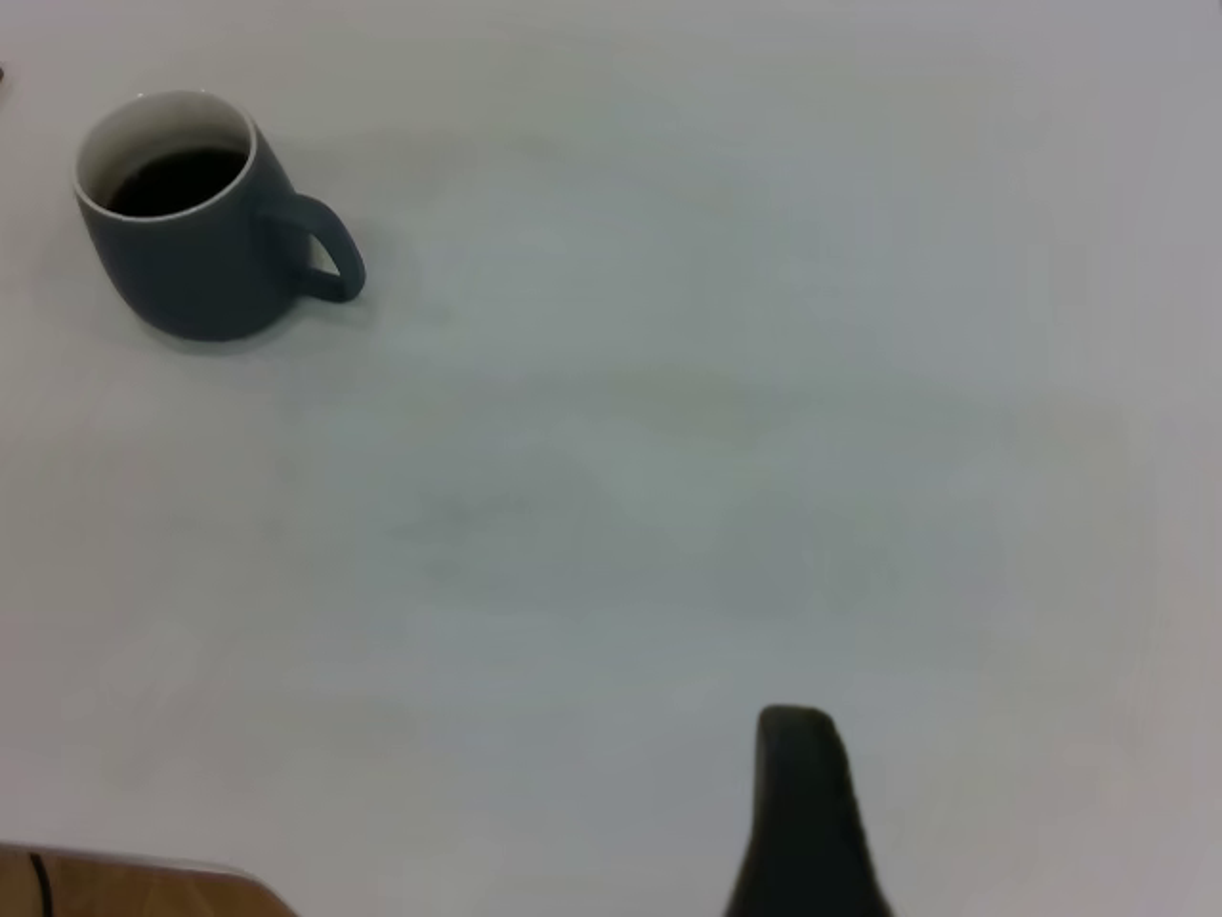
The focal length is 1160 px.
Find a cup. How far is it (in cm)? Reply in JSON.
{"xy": [191, 239], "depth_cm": 51.1}
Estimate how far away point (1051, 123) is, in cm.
65.3
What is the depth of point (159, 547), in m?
0.518
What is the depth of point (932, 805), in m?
0.465
